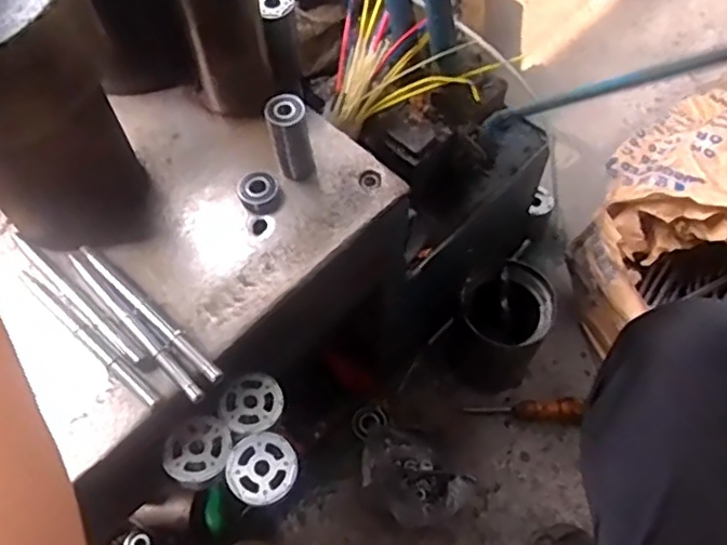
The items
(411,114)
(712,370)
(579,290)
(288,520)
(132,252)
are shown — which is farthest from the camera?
(579,290)

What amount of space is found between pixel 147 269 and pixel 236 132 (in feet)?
0.515

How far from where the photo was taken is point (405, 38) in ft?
2.293

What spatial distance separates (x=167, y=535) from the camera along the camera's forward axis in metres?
0.800

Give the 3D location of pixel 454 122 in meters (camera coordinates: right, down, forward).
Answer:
(0.099, -0.162, 0.723)

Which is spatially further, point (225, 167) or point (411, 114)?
point (411, 114)

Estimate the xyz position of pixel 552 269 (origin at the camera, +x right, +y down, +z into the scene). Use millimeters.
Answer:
(293, -4, 1039)

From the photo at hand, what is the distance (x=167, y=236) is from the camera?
556mm

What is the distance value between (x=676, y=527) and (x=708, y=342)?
0.441ft

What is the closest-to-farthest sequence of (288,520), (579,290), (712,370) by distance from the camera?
(712,370) → (288,520) → (579,290)

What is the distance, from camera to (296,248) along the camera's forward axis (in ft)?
1.800

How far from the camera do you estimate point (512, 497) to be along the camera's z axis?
87.1 cm

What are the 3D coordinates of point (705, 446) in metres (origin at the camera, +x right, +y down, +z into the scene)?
(0.244, 0.124, 0.476)

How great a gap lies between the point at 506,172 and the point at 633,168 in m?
0.221

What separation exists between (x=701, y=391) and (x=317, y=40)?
555 mm

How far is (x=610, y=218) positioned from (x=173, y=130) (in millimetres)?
581

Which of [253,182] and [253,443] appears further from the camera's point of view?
[253,182]

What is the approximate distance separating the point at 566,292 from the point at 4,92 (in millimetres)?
830

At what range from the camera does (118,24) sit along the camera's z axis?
1.920 ft

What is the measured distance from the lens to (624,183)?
0.918m

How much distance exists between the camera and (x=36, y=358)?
1.624 feet

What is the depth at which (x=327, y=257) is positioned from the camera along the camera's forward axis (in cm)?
54.6
